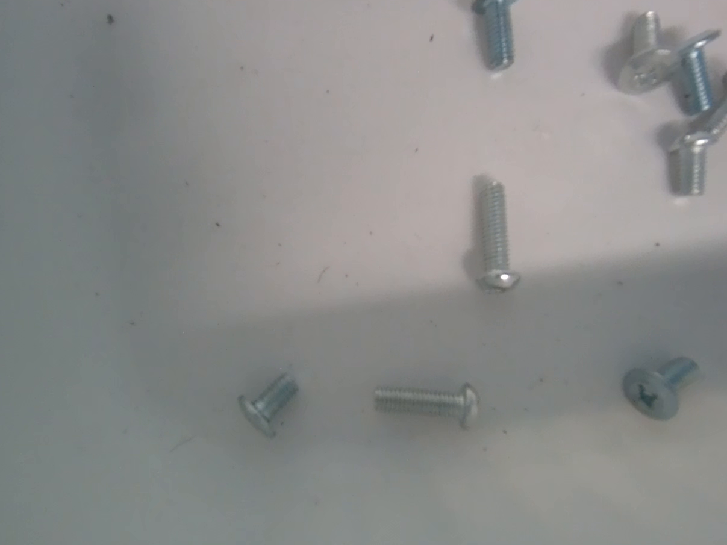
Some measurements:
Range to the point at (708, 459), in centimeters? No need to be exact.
about 10 cm

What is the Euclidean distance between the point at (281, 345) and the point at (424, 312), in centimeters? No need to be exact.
about 4 cm

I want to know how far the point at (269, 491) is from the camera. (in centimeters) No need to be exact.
about 10 cm

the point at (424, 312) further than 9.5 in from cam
no

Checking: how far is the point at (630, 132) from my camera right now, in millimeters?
about 105 mm

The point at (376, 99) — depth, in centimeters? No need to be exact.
about 11 cm

